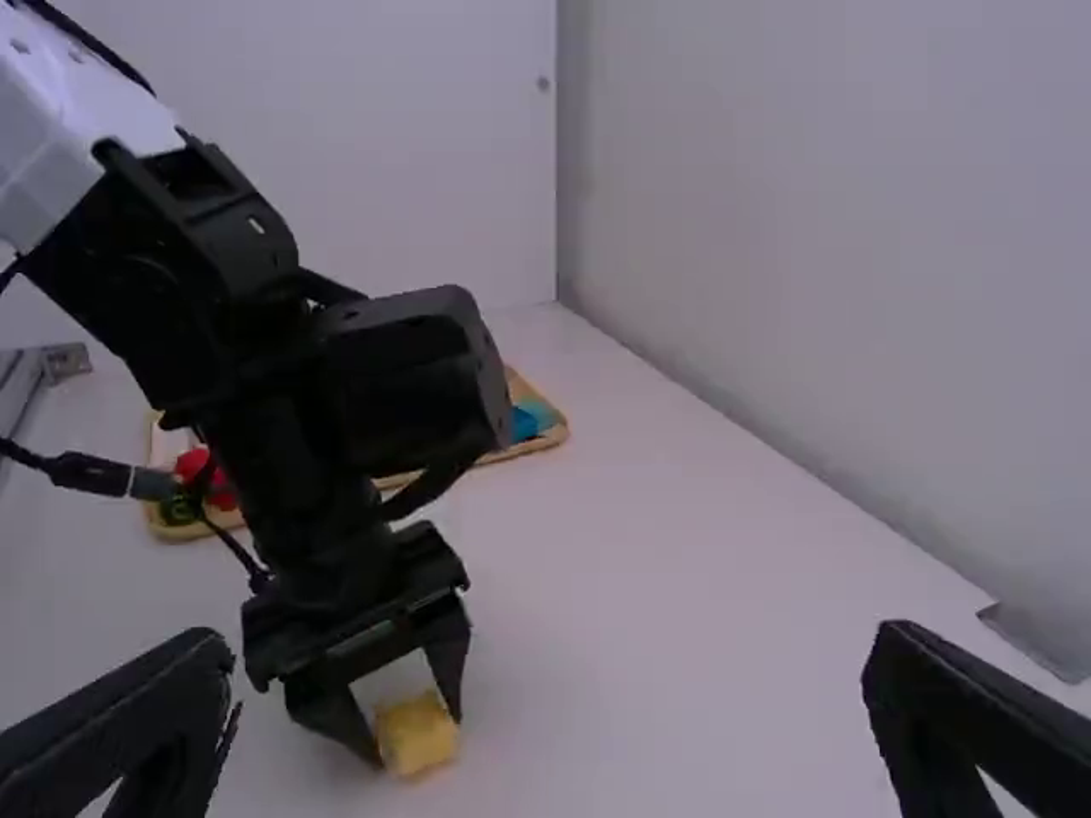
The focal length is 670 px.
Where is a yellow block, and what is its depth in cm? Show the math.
Location: (415, 731)
Endpoints: (380, 746), (452, 723)
Span in the image = sqrt((452 - 380)^2 + (746 - 723)^2) = 76 px
True span ≈ 3.7 cm
Distance = focal length * true span / span in the image = 670 * 3.7 / 76 = 32.6 cm
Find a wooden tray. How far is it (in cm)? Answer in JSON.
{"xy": [551, 438], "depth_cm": 64.8}
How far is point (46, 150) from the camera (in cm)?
20.3
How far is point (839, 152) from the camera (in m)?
0.548
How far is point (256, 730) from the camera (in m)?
0.372
